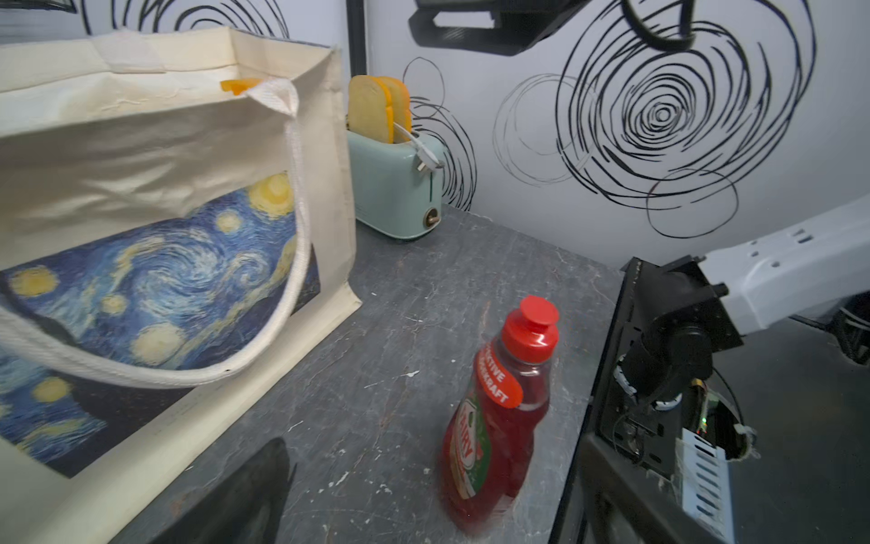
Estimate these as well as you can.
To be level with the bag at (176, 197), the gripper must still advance 150 mm.
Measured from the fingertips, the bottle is 120 mm away.
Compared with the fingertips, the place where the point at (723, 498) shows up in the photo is lower.
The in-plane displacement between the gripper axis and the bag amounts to 178 mm left and 38 mm up.
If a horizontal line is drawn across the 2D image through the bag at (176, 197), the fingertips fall below it.
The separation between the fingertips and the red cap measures 90 mm.
